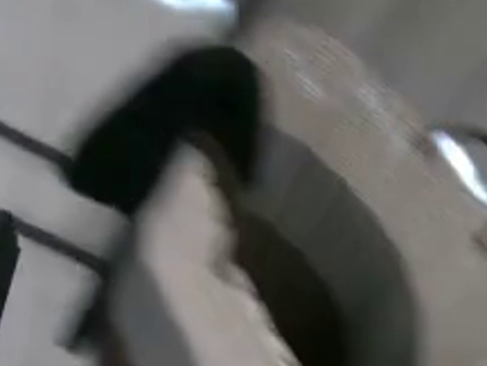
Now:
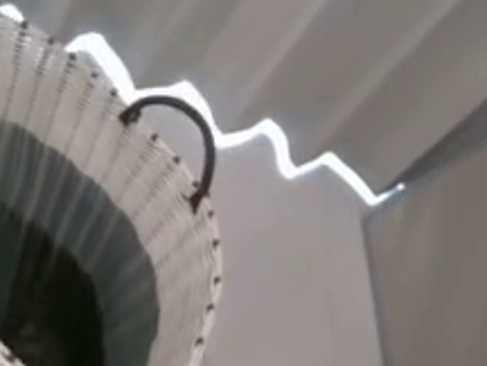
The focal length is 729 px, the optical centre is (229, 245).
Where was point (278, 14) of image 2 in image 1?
out of view
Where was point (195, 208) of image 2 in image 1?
[485, 252]
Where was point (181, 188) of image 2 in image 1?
[472, 228]
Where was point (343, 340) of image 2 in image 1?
out of view
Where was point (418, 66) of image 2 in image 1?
out of view
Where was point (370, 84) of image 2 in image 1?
out of view
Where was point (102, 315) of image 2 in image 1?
[349, 349]
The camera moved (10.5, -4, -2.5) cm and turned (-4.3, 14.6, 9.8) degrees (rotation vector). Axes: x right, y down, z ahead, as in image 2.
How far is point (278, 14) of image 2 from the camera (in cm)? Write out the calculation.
Same point in image 1: out of view, so can't triangulate
Estimated depth ≈ 142.7 cm
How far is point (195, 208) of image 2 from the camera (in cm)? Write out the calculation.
Same point in image 1: (485, 252)
Lens distortion: small
With the camera's turn undone = (485, 252) rotated by (4.3, -14.6, -9.8) degrees = (284, 172)
Disparity in x = 284 - 195 = 89 px
Pixels from centre = 284 - 229 = 55 px
Depth = (focal length * move right - pixels from centre * move ahead) / disparity = (729 * 10.5 - 55 * (-2.5)) / 89 = (7654.5 - (-137.5)) / 89 = 7792 / 89 = 87.6 cm
